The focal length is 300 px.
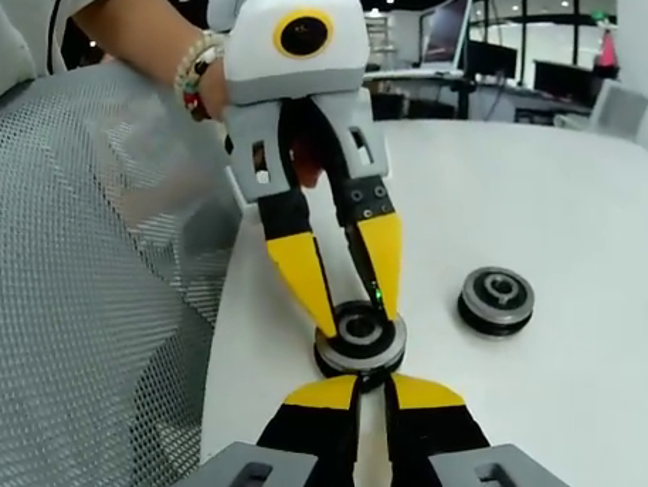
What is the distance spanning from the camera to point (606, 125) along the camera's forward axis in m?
0.958

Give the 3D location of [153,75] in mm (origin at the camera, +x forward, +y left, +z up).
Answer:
(217, 168, 150)

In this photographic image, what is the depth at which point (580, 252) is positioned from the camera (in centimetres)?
17.8

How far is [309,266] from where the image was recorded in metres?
0.125

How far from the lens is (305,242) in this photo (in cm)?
12.8

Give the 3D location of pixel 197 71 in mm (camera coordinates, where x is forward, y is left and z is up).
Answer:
(179, 97, 121)

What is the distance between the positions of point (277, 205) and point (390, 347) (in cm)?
8.0

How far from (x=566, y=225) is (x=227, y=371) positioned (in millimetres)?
295

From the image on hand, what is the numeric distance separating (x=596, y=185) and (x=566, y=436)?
0.384 metres

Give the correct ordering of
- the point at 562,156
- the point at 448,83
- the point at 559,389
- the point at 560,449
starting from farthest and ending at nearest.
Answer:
the point at 448,83
the point at 562,156
the point at 559,389
the point at 560,449

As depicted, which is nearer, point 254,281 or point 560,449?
point 560,449

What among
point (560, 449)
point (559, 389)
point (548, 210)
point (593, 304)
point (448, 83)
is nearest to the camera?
point (560, 449)

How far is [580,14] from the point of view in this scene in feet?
5.110

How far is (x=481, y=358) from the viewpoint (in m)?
0.126

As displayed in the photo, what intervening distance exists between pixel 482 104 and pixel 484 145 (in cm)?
177.6

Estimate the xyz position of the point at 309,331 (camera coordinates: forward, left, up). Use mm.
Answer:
(156, 9, -47)

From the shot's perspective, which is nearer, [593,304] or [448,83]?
[593,304]

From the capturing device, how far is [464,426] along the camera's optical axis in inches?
2.55

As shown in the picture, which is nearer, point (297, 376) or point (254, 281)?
point (297, 376)

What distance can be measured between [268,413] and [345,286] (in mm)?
91

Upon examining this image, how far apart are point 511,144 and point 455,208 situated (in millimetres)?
315

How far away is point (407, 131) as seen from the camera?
1.668ft

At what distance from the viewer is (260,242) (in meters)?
0.234
